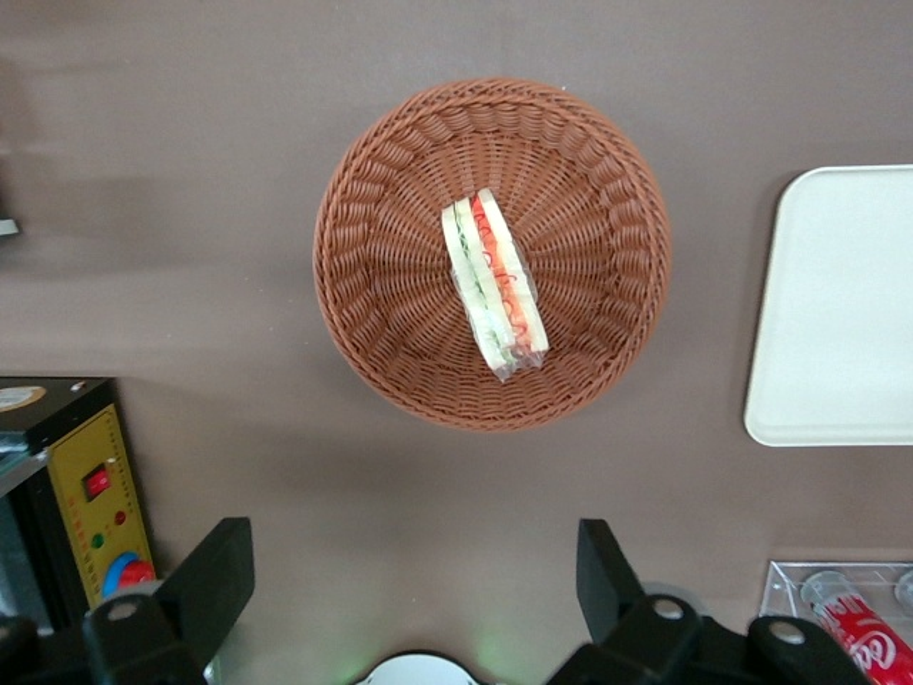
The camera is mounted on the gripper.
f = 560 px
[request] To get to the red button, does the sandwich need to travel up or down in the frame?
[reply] down
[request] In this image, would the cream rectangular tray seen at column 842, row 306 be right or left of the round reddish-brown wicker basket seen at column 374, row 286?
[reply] right
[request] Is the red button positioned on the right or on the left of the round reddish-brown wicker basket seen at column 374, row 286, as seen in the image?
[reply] left
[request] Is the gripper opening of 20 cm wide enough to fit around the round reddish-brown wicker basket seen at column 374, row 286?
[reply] No
